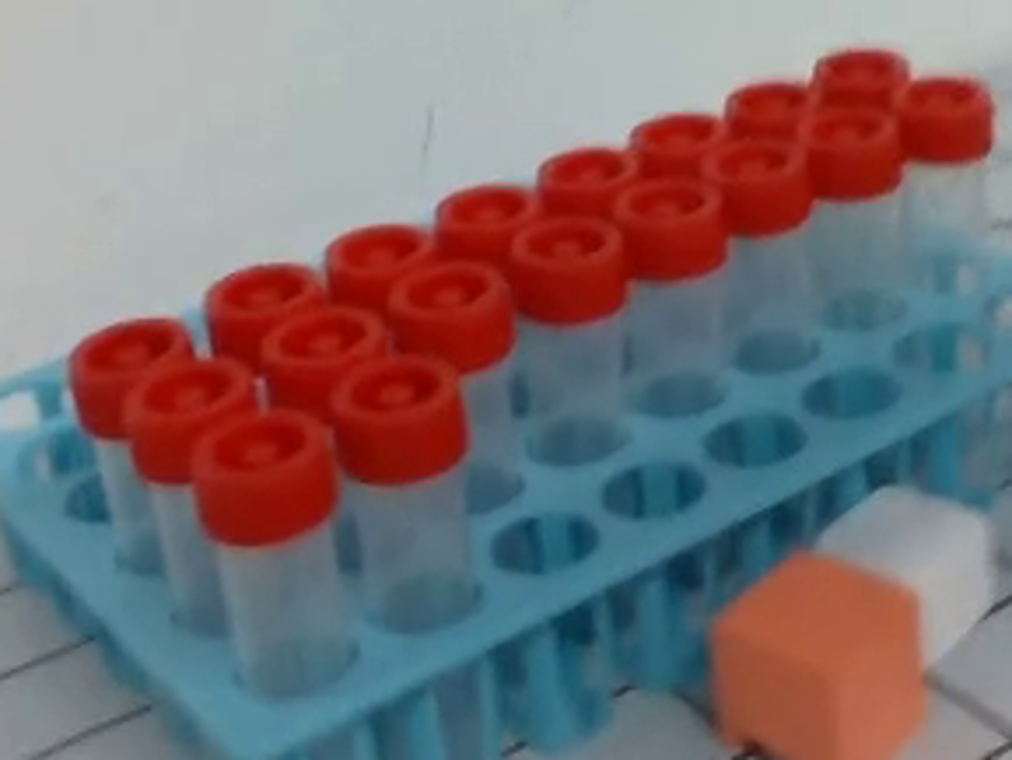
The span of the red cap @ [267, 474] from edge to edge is 3 centimetres.
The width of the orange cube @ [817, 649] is 6 centimetres.
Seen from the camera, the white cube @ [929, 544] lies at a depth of 52 centimetres.
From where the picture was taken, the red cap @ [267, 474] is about 43 centimetres away.
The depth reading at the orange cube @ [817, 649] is 48 centimetres.
